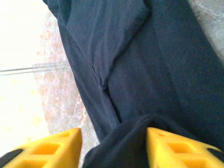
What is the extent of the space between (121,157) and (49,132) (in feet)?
2.095

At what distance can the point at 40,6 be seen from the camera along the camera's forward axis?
1.184 ft

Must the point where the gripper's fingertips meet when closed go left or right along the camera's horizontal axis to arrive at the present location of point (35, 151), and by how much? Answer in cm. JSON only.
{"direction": "left", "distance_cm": 3.8}

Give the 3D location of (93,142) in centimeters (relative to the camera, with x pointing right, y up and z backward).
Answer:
(-4.0, -11.8, -26.8)

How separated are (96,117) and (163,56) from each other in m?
0.142

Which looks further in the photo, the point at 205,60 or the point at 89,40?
the point at 89,40

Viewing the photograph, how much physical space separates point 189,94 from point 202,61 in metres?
0.025

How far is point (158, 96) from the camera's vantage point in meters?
0.120

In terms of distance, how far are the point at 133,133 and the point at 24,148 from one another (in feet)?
0.198

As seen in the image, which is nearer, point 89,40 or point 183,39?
point 183,39

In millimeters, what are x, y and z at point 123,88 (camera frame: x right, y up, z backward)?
(10, -6, -150)

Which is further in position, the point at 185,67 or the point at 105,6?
the point at 105,6

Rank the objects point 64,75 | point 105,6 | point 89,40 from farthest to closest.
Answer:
point 64,75, point 89,40, point 105,6

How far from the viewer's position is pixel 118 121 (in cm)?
16.4

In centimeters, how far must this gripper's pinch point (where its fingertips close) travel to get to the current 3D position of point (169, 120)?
4.4

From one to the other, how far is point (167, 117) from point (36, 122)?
0.704 metres

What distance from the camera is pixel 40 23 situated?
41.5 cm

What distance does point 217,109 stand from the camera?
0.292 feet

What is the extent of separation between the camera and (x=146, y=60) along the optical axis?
124 mm

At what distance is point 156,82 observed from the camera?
0.393ft

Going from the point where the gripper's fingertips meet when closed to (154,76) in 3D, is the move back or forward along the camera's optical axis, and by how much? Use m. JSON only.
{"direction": "forward", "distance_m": 0.027}

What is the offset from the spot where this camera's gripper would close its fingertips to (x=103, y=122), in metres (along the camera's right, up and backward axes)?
(-0.015, -0.023, -0.107)

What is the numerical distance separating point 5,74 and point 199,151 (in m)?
0.791

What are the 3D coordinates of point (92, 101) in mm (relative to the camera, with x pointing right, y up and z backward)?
(-33, -29, -214)

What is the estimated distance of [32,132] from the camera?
63.8cm

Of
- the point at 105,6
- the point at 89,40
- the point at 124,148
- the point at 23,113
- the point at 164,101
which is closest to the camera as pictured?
the point at 124,148

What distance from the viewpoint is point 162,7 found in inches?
4.04
